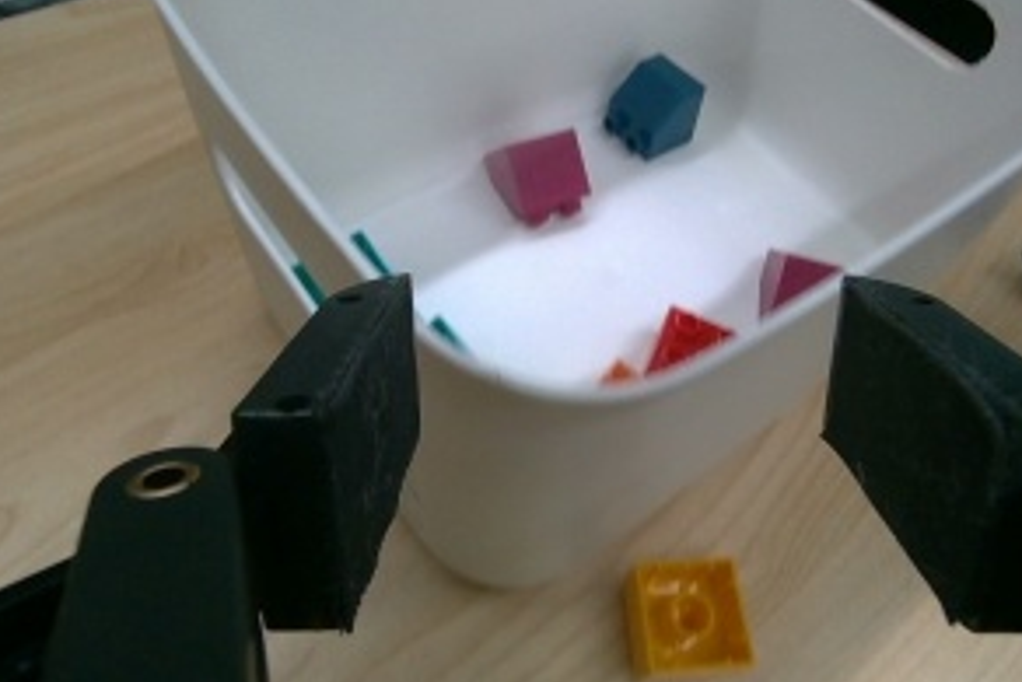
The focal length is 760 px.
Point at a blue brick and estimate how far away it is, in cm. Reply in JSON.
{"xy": [656, 106], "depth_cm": 34.2}
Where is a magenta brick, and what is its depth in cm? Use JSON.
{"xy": [540, 176], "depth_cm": 30.9}
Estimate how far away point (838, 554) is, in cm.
26.4
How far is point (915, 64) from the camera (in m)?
0.298
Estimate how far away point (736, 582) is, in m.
0.231
